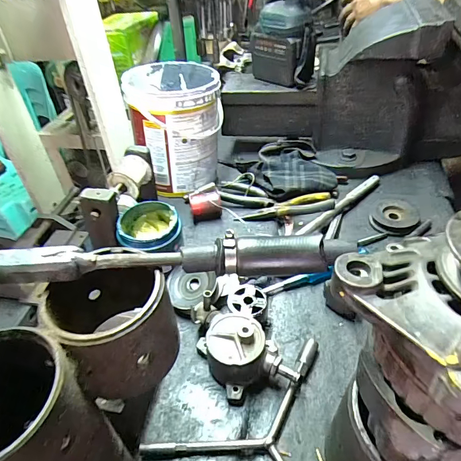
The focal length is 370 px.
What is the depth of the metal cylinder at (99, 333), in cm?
28.4
